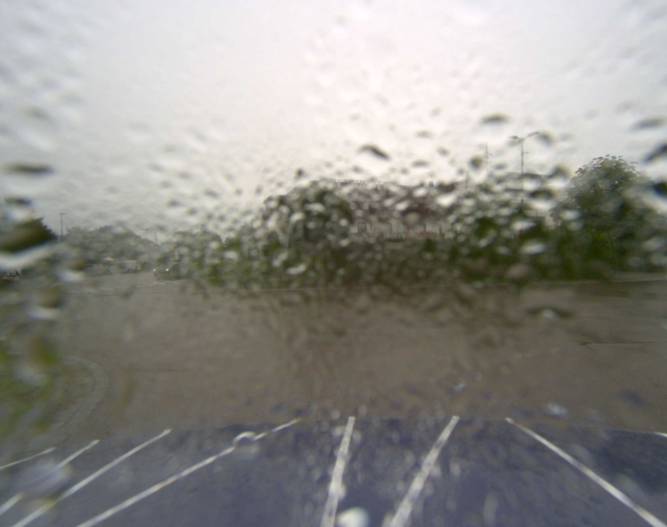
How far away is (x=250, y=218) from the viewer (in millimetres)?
41575

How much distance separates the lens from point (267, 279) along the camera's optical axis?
2187 centimetres

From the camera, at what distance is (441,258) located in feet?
58.3

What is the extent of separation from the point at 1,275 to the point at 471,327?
30.9 m

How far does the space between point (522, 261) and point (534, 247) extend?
1.13 meters

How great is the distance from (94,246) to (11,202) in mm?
25986

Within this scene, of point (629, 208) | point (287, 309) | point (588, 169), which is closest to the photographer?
point (287, 309)

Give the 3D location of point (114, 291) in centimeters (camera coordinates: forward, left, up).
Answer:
(2089, 1406, -179)

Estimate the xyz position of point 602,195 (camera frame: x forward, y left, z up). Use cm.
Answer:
(2080, -1936, 483)

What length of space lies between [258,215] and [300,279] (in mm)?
25952

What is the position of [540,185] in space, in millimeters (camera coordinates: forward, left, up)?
(64864, -45998, 17281)

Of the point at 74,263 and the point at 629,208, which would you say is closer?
the point at 629,208

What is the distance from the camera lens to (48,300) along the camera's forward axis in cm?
1751

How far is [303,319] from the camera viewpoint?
29.9 feet

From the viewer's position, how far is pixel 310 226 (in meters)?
22.3

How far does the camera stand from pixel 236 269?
1933cm

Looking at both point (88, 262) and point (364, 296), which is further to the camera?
point (88, 262)

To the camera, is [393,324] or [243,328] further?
[243,328]

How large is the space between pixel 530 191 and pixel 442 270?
63.6 metres

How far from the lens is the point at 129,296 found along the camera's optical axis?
18100 mm

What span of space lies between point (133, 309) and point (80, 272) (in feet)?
113

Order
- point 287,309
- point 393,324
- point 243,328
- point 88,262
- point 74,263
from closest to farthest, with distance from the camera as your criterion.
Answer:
1. point 393,324
2. point 243,328
3. point 287,309
4. point 74,263
5. point 88,262

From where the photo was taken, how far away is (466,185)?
69.7 metres
